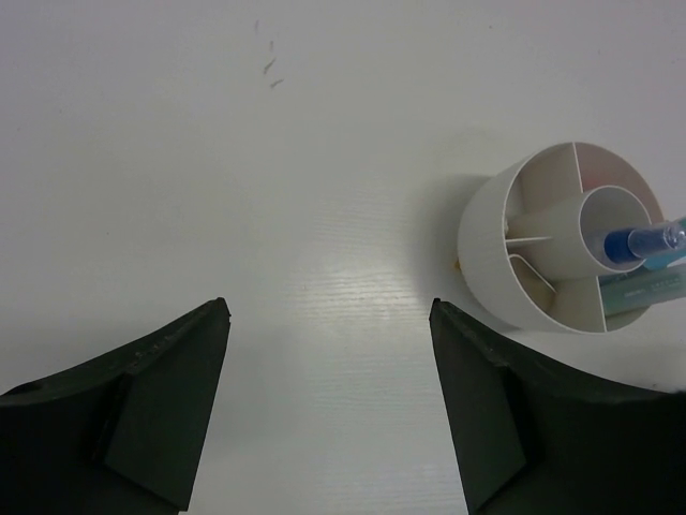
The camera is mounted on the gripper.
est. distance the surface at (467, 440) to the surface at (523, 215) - 12.0 in
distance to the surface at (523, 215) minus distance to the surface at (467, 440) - 10.4 in
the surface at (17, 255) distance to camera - 12.2 in
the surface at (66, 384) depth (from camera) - 3.0 in
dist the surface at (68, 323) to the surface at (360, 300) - 8.9 in
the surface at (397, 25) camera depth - 16.1 in
